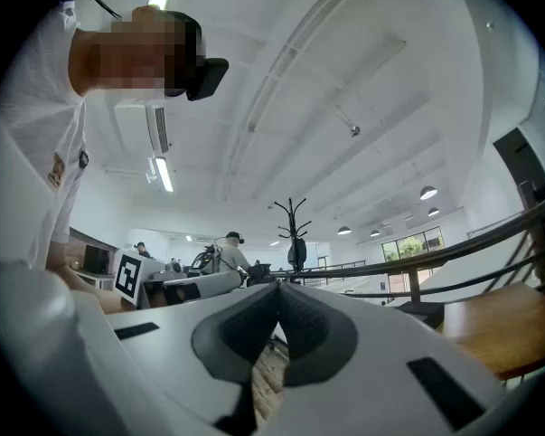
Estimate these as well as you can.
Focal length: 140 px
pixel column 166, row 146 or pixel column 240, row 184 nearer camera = pixel column 166, row 146
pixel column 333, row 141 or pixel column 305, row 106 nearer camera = pixel column 305, row 106
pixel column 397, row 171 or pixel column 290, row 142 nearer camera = pixel column 290, row 142
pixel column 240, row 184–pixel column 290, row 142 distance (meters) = 2.53
